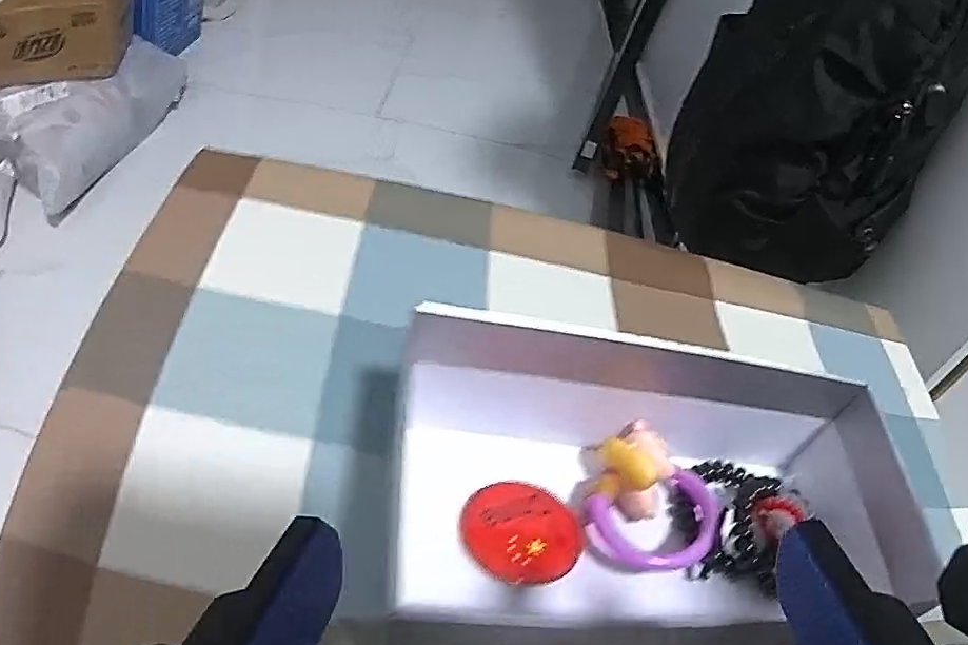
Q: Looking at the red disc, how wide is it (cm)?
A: 4.1 centimetres.
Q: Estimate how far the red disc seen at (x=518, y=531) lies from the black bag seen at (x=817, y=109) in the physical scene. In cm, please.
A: 42.3 centimetres.
